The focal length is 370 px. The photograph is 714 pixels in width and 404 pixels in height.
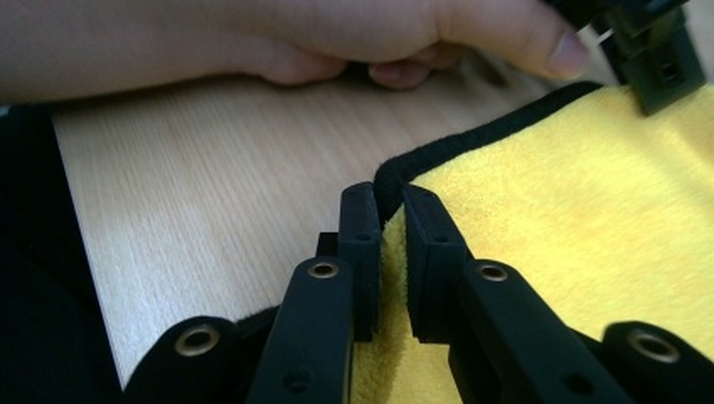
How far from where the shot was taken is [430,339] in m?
0.081

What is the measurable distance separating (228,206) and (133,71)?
0.223ft

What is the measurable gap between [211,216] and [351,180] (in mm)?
58

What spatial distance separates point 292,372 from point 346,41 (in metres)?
0.129

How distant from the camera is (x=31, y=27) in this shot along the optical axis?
12.5 cm

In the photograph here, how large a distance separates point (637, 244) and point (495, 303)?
10.6 centimetres

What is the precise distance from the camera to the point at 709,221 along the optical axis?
139 millimetres

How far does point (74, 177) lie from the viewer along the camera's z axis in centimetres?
14.4

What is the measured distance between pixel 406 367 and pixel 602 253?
0.286 ft

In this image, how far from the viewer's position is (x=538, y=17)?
0.471 feet

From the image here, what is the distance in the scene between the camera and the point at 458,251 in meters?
0.075

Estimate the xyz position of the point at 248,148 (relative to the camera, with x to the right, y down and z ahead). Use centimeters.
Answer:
(-4.7, -2.3, 16.1)

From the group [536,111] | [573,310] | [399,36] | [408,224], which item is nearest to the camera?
[408,224]

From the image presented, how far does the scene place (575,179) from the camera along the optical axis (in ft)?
0.488

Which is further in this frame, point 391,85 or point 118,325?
point 391,85

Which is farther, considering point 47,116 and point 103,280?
point 47,116

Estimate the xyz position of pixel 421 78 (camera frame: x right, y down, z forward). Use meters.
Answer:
(0.033, -0.063, 0.186)

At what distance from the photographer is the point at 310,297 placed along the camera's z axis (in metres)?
0.064

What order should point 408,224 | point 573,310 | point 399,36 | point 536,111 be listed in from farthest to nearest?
1. point 536,111
2. point 399,36
3. point 573,310
4. point 408,224

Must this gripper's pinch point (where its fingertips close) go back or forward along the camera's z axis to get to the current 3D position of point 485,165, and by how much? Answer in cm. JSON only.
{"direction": "forward", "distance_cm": 3.0}

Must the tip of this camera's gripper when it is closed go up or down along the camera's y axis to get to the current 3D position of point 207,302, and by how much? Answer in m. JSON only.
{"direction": "down", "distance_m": 0.028}

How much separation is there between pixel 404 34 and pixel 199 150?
98 mm

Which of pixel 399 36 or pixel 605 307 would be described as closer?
pixel 605 307

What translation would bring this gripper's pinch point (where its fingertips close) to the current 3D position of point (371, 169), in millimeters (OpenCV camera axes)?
(-2, -21, 50)

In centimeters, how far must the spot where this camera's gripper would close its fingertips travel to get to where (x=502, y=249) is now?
4.5

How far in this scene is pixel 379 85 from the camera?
18.8cm

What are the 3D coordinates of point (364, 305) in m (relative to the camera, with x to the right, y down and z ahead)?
(0.002, 0.023, 0.080)
